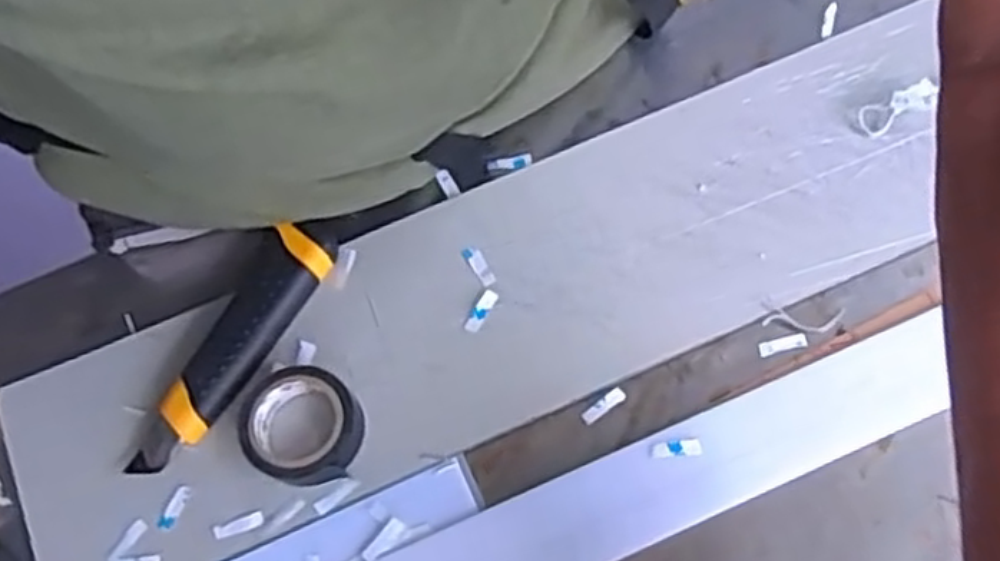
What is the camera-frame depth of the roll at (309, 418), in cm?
48.2
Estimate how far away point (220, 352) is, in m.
0.488
